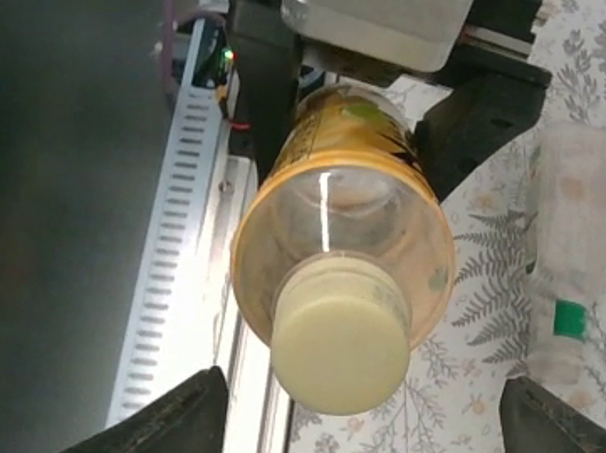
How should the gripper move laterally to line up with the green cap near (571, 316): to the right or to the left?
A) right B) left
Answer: A
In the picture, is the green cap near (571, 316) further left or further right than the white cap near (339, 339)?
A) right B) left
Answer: A
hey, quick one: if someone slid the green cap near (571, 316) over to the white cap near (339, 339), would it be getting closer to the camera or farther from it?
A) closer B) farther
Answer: A
